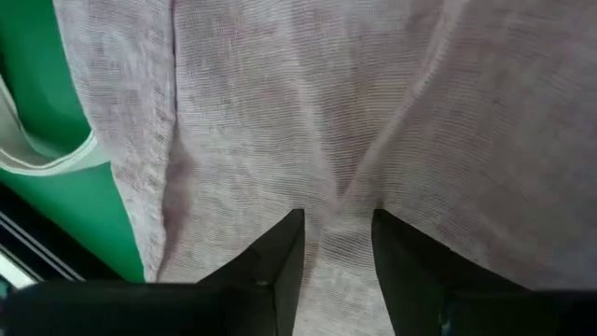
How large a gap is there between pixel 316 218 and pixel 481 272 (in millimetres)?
82

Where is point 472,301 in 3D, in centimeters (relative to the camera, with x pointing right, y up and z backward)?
(2.8, -2.2, -4.9)

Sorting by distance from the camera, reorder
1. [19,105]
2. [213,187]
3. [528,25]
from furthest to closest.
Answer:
[19,105] > [213,187] > [528,25]

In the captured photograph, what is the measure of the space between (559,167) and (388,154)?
0.054m

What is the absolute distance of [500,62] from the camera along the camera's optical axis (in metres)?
0.094

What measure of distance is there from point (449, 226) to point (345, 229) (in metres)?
0.042

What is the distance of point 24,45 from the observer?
0.192 meters

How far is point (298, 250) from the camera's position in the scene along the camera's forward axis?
0.284 ft

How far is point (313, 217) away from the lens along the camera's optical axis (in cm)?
13.9

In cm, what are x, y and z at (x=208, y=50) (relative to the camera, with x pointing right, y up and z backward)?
(-4.0, 5.1, -12.8)

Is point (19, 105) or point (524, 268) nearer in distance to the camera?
point (524, 268)

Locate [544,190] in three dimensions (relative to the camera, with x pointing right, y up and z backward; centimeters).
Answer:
(8.2, -0.7, -10.1)

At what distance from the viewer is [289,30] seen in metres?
0.113

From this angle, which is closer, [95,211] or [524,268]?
[524,268]

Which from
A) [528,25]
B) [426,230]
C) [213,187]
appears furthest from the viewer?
[213,187]

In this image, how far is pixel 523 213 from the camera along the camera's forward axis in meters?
0.106

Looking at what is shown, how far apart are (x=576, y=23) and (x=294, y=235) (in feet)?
0.314

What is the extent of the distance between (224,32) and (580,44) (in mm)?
119

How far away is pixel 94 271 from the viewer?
24.3 centimetres

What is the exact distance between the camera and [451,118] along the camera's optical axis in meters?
0.105

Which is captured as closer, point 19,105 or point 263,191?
point 263,191

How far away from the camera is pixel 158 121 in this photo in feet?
0.487
